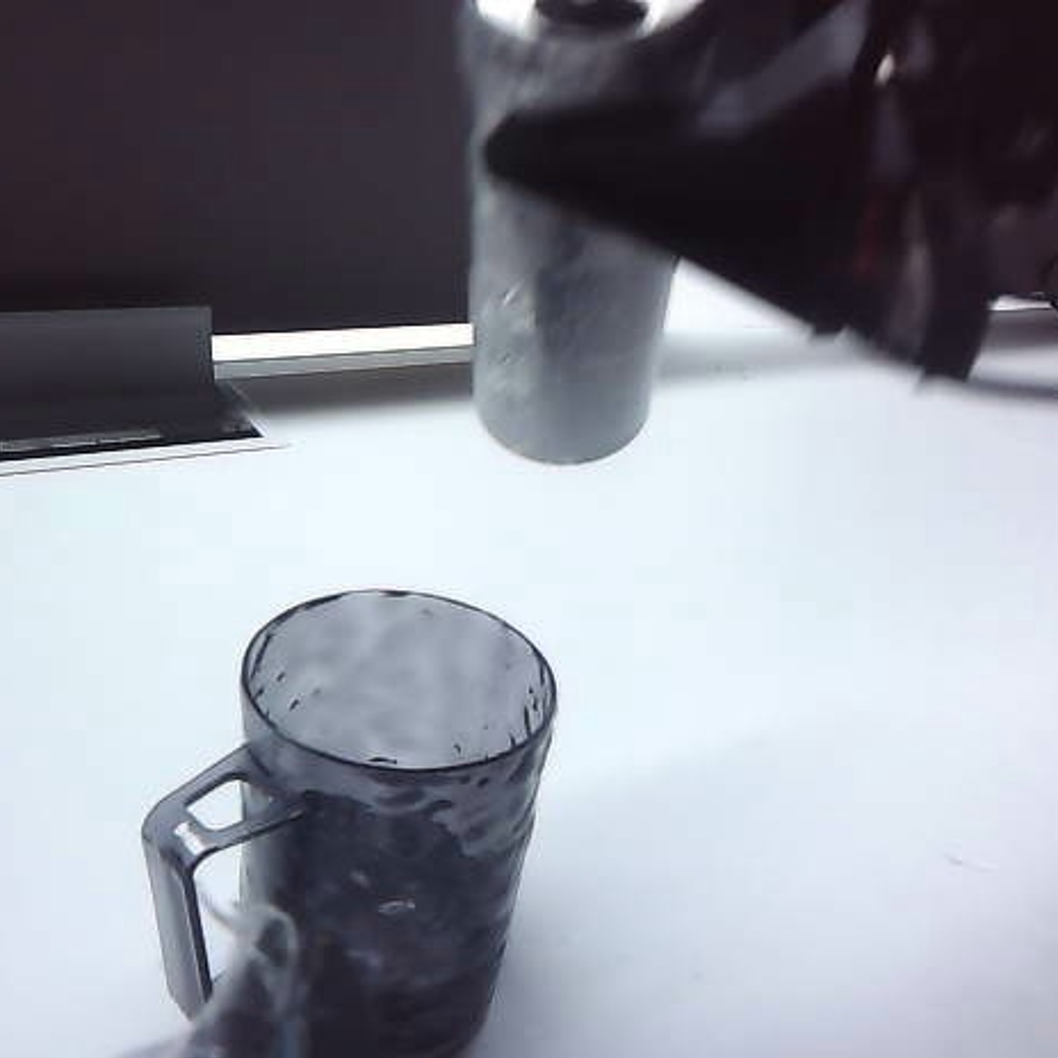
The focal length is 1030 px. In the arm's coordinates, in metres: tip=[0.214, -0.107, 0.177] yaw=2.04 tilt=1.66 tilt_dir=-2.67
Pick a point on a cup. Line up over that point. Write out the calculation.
Cup: pixel (397, 799)
Where the gripper would land: below the picture
Error right in the picture ~ 0.010 m
Error up in the picture ~ 0.107 m
Picture right, in the arm's axes = (cos(yaw), sin(yaw)) = (cos(2.04), sin(2.04)) = (-0.452, 0.892)
Picture up, in the arm's axes = (-sin(yaw), cos(yaw)) = (-0.892, -0.452)
Move = error right * picture right + error up * picture up = 0.010 * (-0.452, 0.892) + 0.107 * (-0.892, -0.452) = (-0.100, -0.039) m
Goal = tip + move = (0.214, -0.107) + (-0.100, -0.039) = (0.114, -0.146) m
Length of the move = sqrt((-0.100)**2 + (-0.039)**2) = 0.107 m
Lined up before the move (within 0.02 m)? 0.107 >= 0.02, so no
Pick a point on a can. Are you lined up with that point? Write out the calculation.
Can: pixel (562, 354)
Where the gripper would land: below the picture
Error right in the picture ~ 0.052 m
Error up in the picture ~ 0.205 m
Picture right, in the arm's axes = (cos(yaw), sin(yaw)) = (cos(2.04), sin(2.04)) = (-0.452, 0.892)
Picture up, in the arm's axes = (-sin(yaw), cos(yaw)) = (-0.892, -0.452)
Move = error right * picture right + error up * picture up = 0.052 * (-0.452, 0.892) + 0.205 * (-0.892, -0.452) = (-0.206, -0.046) m
Goal = tip + move = (0.214, -0.107) + (-0.206, -0.046) = (0.008, -0.153) m
Length of the move = sqrt((-0.206)**2 + (-0.046)**2) = 0.211 m
Lined up (within 0.02 m)? 0.211 >= 0.02, so no
